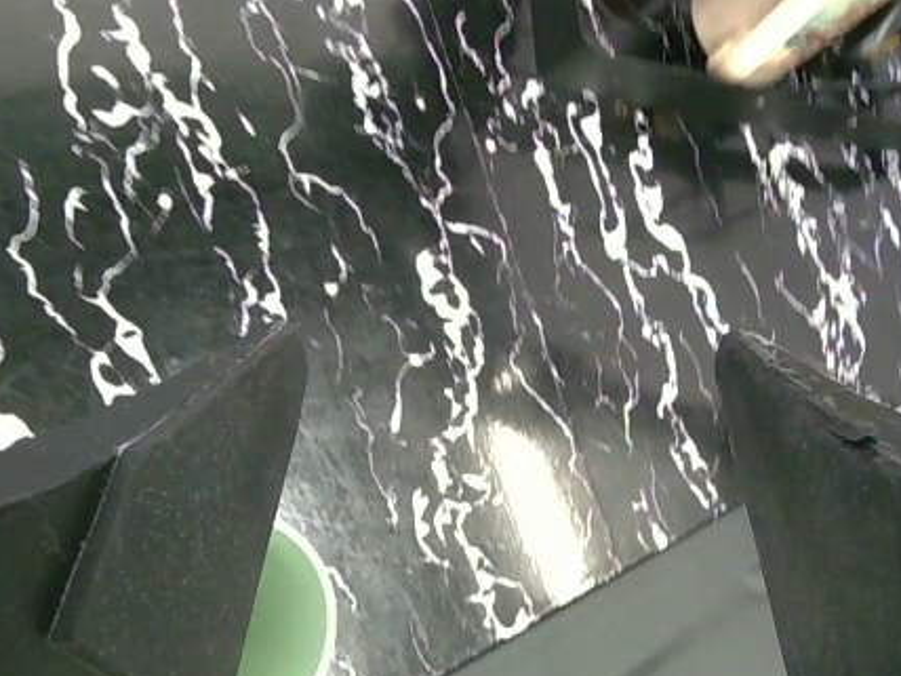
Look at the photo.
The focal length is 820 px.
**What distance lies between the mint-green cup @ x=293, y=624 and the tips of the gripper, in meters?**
0.194 m.

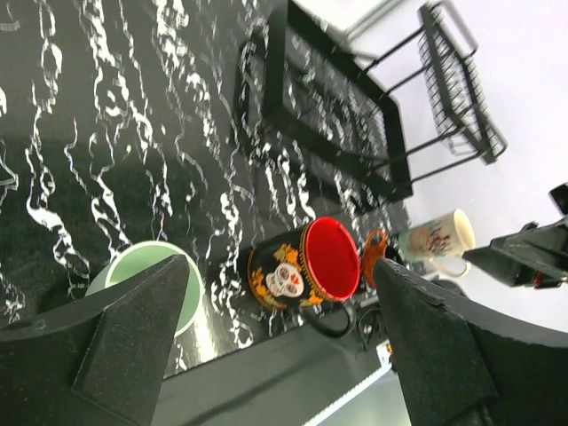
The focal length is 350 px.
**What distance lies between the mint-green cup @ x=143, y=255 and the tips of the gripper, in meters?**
0.185 m.

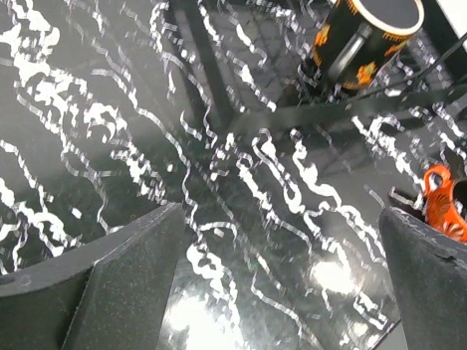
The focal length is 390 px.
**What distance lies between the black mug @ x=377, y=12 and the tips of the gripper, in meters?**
0.375 m.

